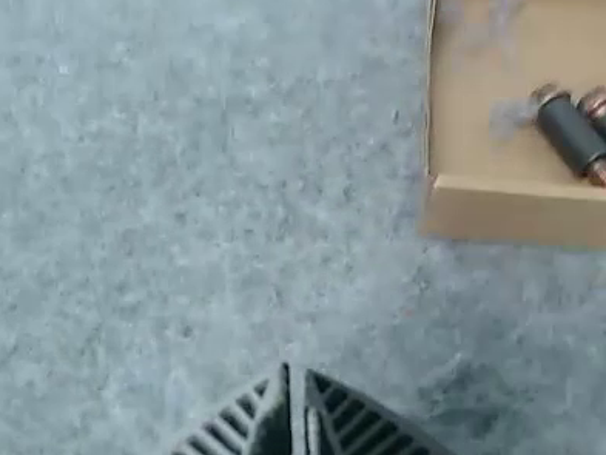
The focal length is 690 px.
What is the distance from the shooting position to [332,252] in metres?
0.281

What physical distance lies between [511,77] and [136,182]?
17.9cm

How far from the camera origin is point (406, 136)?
1.021ft

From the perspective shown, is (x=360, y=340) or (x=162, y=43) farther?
(x=162, y=43)

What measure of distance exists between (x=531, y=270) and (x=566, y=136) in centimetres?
6.6

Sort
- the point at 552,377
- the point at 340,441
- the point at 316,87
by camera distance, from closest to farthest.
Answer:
1. the point at 340,441
2. the point at 552,377
3. the point at 316,87

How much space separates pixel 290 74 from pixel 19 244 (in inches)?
5.54

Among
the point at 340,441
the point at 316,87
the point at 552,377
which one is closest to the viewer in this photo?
the point at 340,441

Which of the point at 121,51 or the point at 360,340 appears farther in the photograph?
the point at 121,51

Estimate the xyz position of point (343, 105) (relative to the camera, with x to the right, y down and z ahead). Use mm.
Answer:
(19, -56, 323)

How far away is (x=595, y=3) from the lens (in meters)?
0.348

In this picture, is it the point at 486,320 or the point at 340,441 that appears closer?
the point at 340,441

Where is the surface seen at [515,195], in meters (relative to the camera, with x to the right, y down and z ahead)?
(0.077, -0.012, 0.249)

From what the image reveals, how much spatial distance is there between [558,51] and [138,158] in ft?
0.674

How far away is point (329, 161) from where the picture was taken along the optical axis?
30.8 cm

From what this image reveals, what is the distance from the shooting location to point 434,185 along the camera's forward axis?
10.09 inches

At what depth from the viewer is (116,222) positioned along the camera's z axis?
30.0 centimetres

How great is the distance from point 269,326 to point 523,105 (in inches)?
6.22

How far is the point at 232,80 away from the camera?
0.337 meters

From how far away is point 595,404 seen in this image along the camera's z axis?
9.04 inches

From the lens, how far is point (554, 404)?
9.03 inches

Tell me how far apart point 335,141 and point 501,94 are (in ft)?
0.271

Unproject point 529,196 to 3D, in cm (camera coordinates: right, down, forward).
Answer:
(8.3, -1.1, 24.9)
